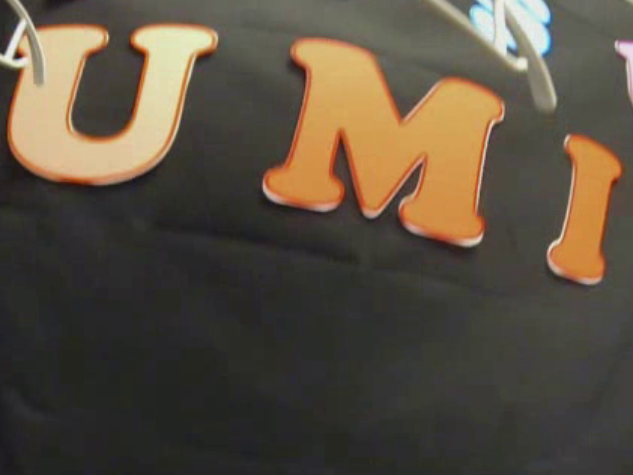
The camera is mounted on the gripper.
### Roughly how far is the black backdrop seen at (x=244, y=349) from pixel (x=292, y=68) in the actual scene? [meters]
0.496

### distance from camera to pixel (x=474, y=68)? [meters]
0.758

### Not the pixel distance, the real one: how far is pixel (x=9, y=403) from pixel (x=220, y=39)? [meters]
0.770

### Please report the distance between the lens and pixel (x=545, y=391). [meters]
0.710

